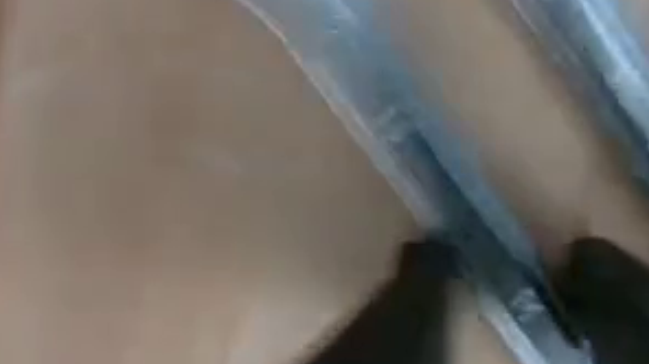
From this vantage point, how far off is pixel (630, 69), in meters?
0.094
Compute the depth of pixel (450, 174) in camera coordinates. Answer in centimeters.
10.4
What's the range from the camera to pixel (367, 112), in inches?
4.1
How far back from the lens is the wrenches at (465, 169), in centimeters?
10.4
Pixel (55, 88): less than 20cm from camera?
Yep
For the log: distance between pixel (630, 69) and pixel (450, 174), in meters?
0.030
